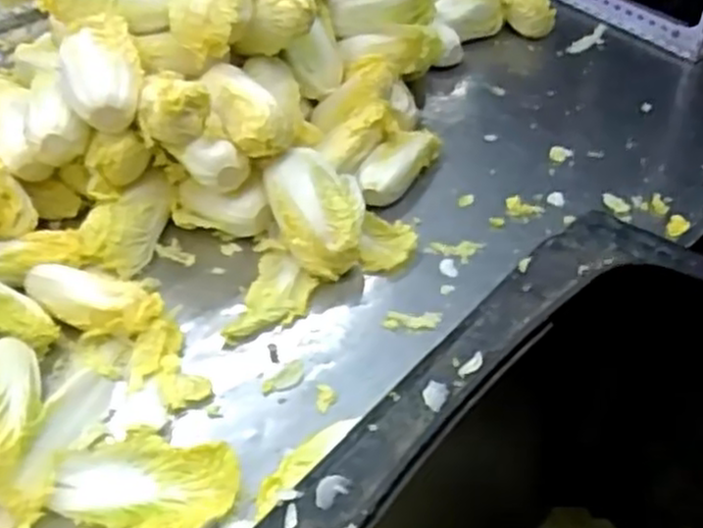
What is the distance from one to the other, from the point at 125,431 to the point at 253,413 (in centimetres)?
12.1

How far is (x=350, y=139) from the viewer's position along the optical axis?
100.3 centimetres

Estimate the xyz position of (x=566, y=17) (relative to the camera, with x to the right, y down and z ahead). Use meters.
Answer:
(0.418, -0.480, 1.473)

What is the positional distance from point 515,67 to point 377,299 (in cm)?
66.1

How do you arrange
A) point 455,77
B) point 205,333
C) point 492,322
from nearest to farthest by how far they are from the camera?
point 492,322, point 205,333, point 455,77

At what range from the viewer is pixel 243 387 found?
2.607 ft

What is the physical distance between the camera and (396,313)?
86.6cm

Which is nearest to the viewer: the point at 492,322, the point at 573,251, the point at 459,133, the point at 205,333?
the point at 492,322

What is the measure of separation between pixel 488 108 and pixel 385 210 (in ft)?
0.98

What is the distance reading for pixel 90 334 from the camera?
0.83 m

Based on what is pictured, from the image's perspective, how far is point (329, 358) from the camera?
83.1 centimetres

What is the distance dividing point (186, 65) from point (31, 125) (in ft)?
0.65

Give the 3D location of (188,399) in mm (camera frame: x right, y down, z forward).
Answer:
(-163, 136, 777)

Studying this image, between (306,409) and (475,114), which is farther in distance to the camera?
(475,114)

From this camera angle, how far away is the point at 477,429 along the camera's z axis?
0.85 m

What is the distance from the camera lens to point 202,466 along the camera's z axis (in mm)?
721

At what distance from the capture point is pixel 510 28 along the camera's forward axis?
1.39m

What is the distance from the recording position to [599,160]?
3.607 ft

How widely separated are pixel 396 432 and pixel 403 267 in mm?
379

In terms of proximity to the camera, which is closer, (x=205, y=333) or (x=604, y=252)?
(x=604, y=252)

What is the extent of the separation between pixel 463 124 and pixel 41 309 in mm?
665

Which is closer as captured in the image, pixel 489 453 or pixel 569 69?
pixel 489 453

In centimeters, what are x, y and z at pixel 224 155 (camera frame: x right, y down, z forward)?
(-14.6, -12.5, 89.0)
